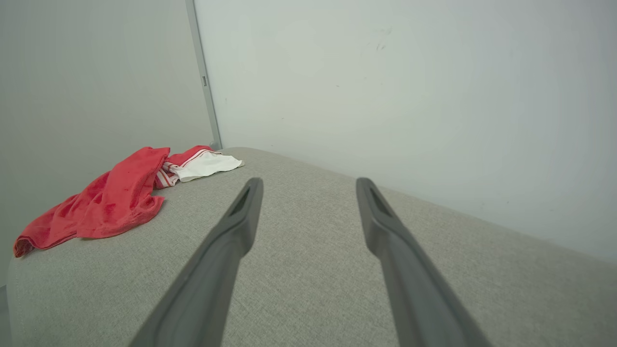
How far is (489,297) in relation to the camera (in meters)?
0.242

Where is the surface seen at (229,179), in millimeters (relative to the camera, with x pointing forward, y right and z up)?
(486, -161, -18)

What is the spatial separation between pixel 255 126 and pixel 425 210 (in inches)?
26.64

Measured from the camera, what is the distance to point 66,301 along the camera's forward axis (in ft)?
0.867

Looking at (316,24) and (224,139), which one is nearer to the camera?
(316,24)

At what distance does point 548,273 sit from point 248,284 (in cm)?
36.0

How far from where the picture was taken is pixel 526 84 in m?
0.396

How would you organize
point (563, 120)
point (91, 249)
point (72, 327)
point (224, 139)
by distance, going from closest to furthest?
point (72, 327), point (91, 249), point (563, 120), point (224, 139)

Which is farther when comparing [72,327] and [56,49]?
[56,49]

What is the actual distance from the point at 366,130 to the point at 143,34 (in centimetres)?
77.6

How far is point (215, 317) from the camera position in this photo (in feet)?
0.199

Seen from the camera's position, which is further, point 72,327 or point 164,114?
point 164,114

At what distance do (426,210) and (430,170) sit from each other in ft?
0.615

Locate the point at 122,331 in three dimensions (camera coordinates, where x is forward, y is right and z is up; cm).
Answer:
(23.0, -19.0, -16.5)

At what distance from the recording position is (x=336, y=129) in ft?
2.193

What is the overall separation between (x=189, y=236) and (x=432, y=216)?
373mm

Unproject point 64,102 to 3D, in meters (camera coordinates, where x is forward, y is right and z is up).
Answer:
(0.635, -0.687, 0.193)

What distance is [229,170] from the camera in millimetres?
526

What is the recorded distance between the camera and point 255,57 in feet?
2.497

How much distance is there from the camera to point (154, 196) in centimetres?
41.1

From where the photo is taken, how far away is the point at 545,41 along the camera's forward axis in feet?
1.188

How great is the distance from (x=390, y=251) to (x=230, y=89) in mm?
952

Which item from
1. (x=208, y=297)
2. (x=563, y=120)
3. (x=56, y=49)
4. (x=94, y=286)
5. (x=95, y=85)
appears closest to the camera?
(x=208, y=297)
